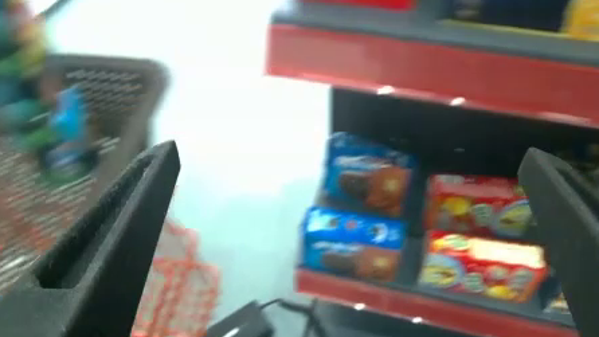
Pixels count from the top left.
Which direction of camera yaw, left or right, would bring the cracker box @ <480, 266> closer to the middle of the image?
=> right
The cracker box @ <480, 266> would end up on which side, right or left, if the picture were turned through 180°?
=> left
